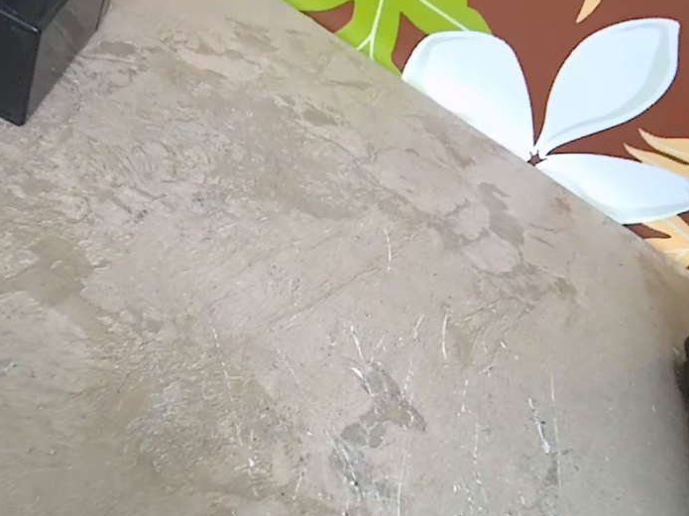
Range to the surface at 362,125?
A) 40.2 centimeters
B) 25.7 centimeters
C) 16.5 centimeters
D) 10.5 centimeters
A
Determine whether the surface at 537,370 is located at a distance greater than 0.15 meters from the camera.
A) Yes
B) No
A
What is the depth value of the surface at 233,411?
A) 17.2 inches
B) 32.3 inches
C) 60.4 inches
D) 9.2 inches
D
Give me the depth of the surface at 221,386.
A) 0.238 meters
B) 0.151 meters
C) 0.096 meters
A
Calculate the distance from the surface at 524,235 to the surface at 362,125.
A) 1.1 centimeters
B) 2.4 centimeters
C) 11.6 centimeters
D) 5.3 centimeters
C
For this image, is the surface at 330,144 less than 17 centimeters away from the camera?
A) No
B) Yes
A
